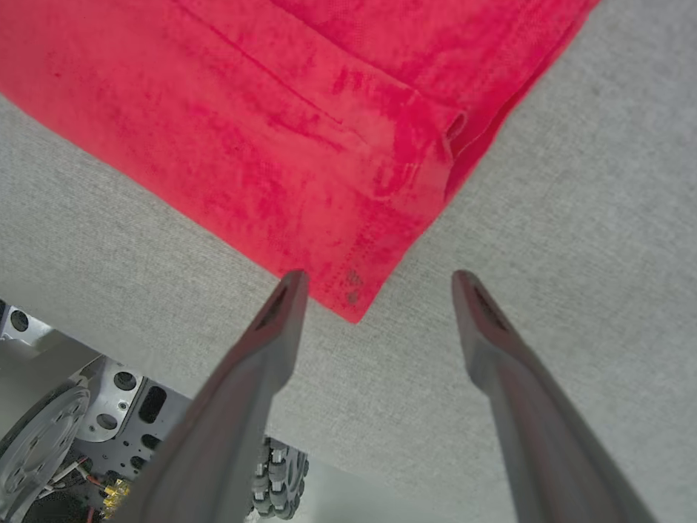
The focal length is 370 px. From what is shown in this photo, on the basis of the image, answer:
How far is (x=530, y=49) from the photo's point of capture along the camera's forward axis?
0.386 ft

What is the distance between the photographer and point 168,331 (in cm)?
18.5

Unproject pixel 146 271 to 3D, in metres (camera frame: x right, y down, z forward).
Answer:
(-0.093, 0.004, 0.172)

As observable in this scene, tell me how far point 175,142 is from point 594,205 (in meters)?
0.167

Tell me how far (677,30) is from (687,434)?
192 millimetres

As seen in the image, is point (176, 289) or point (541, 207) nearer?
point (541, 207)

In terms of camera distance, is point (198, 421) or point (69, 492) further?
point (69, 492)

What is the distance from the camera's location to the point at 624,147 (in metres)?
0.127

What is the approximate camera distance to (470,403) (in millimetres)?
176

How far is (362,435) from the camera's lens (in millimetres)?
194

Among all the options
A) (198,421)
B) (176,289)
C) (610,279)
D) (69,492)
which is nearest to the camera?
(198,421)

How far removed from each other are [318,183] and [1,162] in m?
0.142

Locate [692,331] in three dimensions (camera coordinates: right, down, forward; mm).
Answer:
(157, 32, 150)

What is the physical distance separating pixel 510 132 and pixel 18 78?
0.192 m

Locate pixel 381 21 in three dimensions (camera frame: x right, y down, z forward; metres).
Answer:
(0.011, -0.082, 0.120)

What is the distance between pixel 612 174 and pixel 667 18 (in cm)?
5.6

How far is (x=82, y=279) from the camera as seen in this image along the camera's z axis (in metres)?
0.180

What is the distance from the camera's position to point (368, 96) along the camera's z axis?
0.127 metres

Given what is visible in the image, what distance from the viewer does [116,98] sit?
14.2 centimetres

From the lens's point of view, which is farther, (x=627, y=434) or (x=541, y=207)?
(x=627, y=434)

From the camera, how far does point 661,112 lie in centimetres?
12.3

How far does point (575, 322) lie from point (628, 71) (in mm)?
102

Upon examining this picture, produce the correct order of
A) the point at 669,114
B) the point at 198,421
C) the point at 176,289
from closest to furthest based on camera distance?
the point at 198,421 → the point at 669,114 → the point at 176,289
